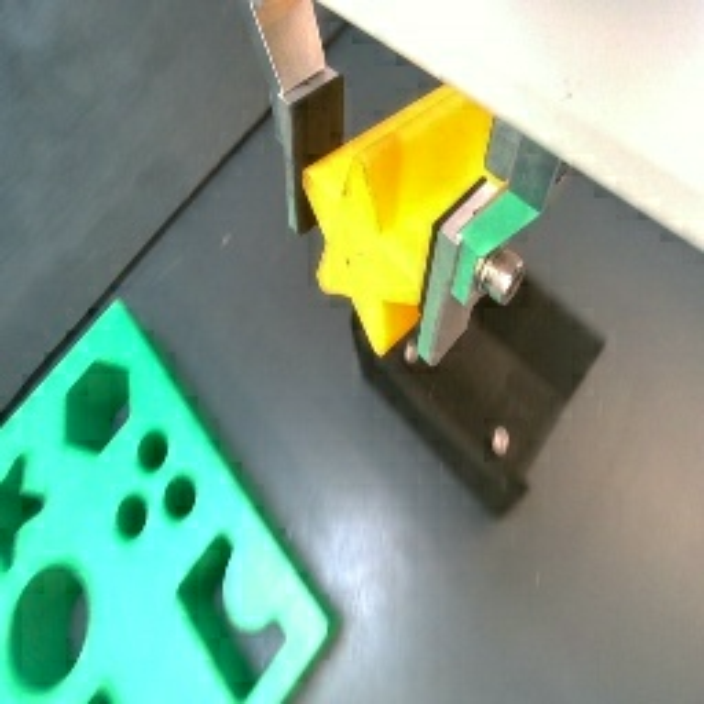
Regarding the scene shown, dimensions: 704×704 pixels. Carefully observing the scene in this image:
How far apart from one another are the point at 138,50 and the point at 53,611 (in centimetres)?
32.8

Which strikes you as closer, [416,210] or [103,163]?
[416,210]

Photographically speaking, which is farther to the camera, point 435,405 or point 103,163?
point 103,163

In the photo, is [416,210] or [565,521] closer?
[416,210]

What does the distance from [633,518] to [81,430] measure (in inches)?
14.69

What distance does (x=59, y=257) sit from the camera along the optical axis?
13.92 inches

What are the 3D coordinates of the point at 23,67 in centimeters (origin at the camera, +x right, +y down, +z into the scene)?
(-24.4, -16.5, 32.6)

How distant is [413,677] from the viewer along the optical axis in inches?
10.25

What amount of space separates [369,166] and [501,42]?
0.191 ft

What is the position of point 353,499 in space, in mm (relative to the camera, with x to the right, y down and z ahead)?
(7, 74, 297)

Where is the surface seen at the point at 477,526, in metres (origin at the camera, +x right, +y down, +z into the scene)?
(0.087, 0.084, 0.280)

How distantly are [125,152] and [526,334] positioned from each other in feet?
1.12

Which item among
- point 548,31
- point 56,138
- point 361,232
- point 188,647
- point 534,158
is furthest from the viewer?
point 56,138

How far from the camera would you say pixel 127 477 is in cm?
27.2

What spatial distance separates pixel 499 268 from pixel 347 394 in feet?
0.73

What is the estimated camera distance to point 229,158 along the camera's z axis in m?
0.41

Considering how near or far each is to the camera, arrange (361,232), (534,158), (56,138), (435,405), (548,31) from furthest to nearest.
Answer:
1. (56,138)
2. (435,405)
3. (361,232)
4. (534,158)
5. (548,31)

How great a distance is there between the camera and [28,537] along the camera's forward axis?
10.62 inches

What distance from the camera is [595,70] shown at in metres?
0.06

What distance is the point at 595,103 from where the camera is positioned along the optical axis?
0.206 feet

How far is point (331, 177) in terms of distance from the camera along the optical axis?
5.45 inches

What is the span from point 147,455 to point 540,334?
0.27 meters

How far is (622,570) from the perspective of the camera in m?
0.26
